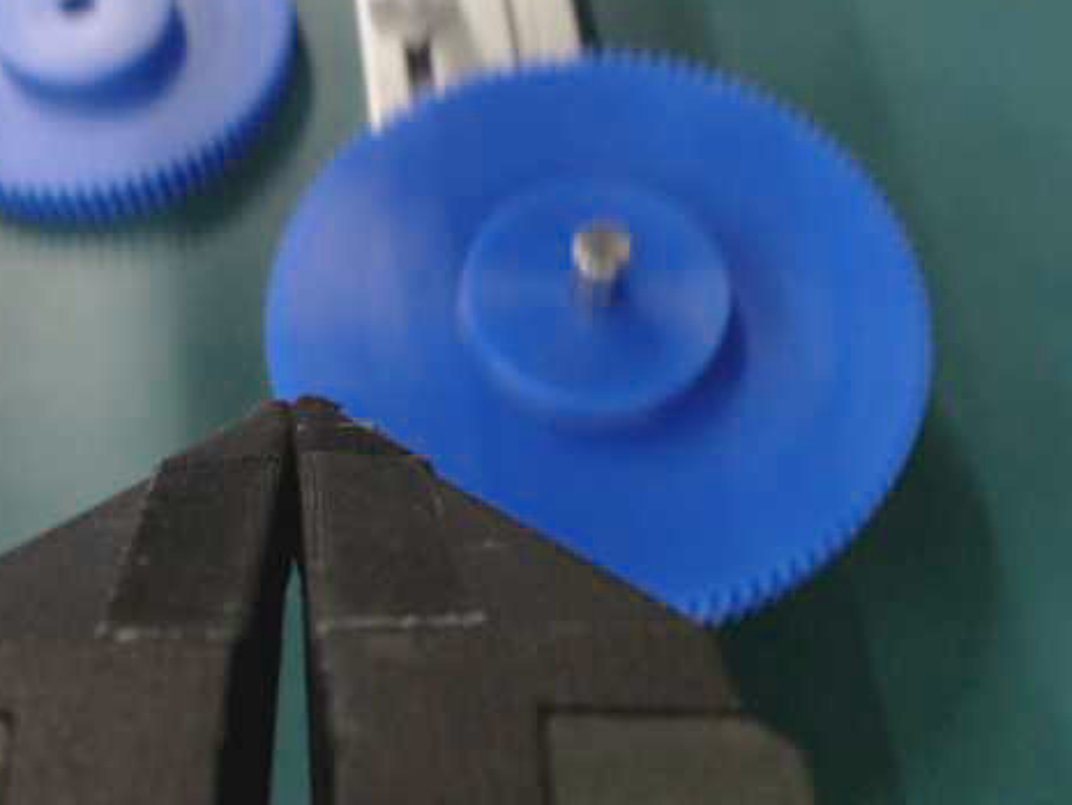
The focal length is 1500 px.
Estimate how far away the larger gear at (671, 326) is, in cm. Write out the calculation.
Physical size ≈ 14.7 cm
Endpoints: (347, 152), (907, 453)
Size in the image = √((907 − 347)² + (453 − 152)²) = 636 px
Depth = focal length × physical size / size in the image = 1500 × 14.7 / 636 = 34.7 cm
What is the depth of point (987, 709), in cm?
35.0
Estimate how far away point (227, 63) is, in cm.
43.2
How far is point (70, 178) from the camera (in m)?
0.42
